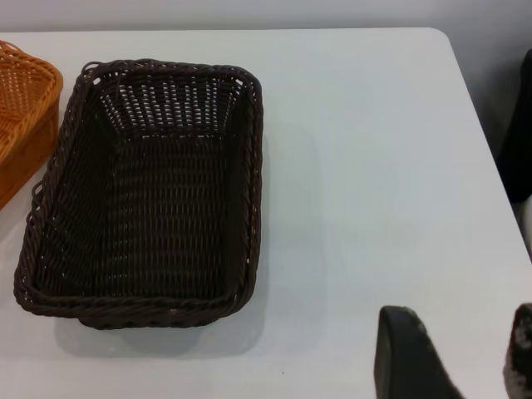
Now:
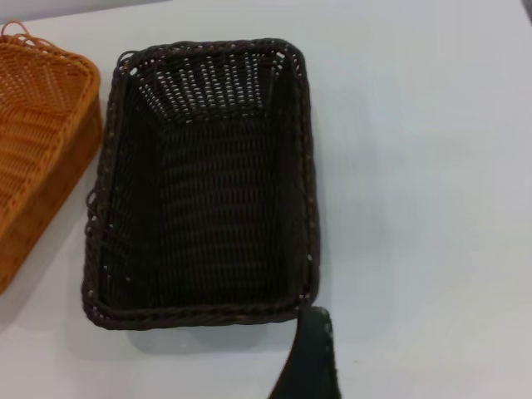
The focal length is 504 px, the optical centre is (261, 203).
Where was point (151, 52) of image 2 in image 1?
[116, 65]
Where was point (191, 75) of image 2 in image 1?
[152, 91]
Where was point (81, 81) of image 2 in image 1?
[43, 85]
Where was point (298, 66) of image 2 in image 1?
[254, 93]
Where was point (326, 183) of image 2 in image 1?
[271, 204]
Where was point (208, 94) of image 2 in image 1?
[166, 112]
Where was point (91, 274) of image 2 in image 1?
[26, 261]
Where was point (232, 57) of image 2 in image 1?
[193, 79]
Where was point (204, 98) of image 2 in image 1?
[162, 115]
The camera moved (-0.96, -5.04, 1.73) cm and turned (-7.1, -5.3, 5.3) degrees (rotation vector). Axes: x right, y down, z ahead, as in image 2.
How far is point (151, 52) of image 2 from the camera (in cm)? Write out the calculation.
Match in image 1: (116, 65)
Lens distortion: small
Without the rotation = (116, 65) rotated by (7.1, 5.3, -5.3) degrees = (145, 12)
Disparity in y = 12 − 52 = -40 px
Pixels from centre = 12 − 203 = -191 px
Depth = (focal length × move down − pixels from centre × move ahead) ÷ disparity = (504 × (-5.04) − (-191) × 1.73) ÷ (-40) = (-2540.16 − (-330.43)) ÷ (-40) = -2209.73 ÷ (-40) = 55.2 cm
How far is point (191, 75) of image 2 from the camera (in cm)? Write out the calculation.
Match in image 1: (152, 91)
Lens distortion: small
Without the rotation = (152, 91) rotated by (7.1, 5.3, -5.3) degrees = (184, 35)
Disparity in y = 35 − 75 = -40 px
Pixels from centre = 35 − 203 = -168 px
Depth = (focal length × move down − pixels from centre × move ahead) ÷ disparity = (504 × (-5.04) − (-168) × 1.73) ÷ (-40) = (-2540.16 − (-290.64)) ÷ (-40) = -2249.52 ÷ (-40) = 56.2 cm
